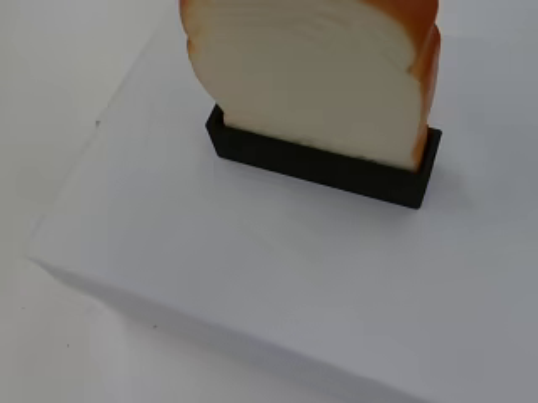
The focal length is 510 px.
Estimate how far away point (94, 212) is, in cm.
29.6
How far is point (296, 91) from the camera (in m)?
0.233
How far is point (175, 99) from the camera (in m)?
0.328
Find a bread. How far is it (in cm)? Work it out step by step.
Location: (316, 71)
Edge pixels: (202, 85), (434, 85)
Span in the image = 434 - 202 = 232 px
Actual span ≈ 10.7 cm
Depth = focal length × actual span / span in the image = 510 × 10.7 / 232 = 23.5 cm
